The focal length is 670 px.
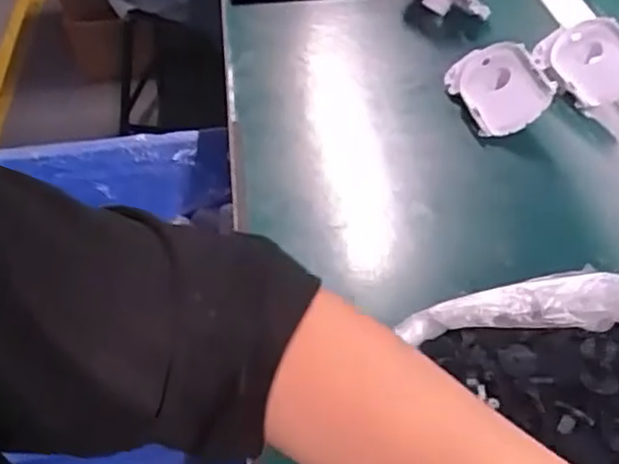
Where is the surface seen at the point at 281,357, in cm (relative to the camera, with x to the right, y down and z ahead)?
(-1.2, 5.4, 29.2)

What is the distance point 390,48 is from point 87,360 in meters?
0.503

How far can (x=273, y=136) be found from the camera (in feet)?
1.947

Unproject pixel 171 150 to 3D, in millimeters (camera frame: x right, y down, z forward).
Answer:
(-168, -99, 807)

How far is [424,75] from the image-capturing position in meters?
0.644

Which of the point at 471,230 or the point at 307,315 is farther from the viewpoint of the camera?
the point at 471,230

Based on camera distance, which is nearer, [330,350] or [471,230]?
[330,350]

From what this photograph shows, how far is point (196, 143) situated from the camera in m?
0.830

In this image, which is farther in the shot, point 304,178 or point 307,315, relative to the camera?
point 304,178

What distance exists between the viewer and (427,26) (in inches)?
28.17

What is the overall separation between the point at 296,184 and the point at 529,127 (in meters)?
0.196

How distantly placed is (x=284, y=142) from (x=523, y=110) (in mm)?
200

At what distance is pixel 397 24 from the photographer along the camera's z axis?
0.703m

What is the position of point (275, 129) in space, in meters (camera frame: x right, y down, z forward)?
(-0.031, -0.091, 0.601)

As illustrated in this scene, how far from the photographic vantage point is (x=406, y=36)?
0.693 m

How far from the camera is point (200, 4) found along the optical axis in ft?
4.399

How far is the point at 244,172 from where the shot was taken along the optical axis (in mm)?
566

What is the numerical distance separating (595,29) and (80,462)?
594mm

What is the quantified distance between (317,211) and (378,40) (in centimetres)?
25.0

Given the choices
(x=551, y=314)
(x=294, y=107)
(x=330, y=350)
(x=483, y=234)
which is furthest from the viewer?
(x=294, y=107)

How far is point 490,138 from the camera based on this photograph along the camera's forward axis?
57.3cm

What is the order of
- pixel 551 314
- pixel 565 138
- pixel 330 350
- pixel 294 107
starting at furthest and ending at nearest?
pixel 294 107 > pixel 565 138 > pixel 551 314 > pixel 330 350

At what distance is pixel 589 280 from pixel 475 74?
297mm
